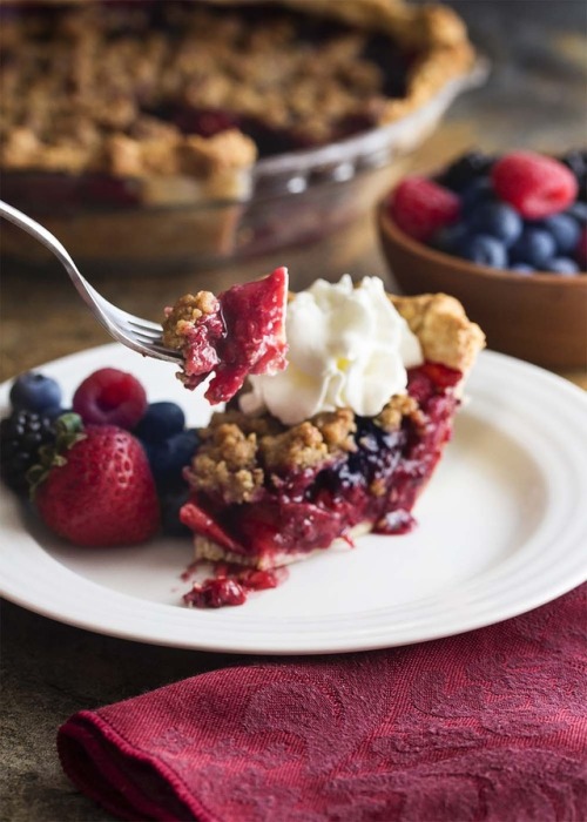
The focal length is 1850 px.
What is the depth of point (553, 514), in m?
0.459
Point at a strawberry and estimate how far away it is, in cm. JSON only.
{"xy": [95, 486], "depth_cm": 44.4}
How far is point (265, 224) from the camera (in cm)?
63.0
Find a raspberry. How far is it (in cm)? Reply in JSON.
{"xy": [534, 183], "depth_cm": 57.4}
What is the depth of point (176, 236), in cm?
60.7
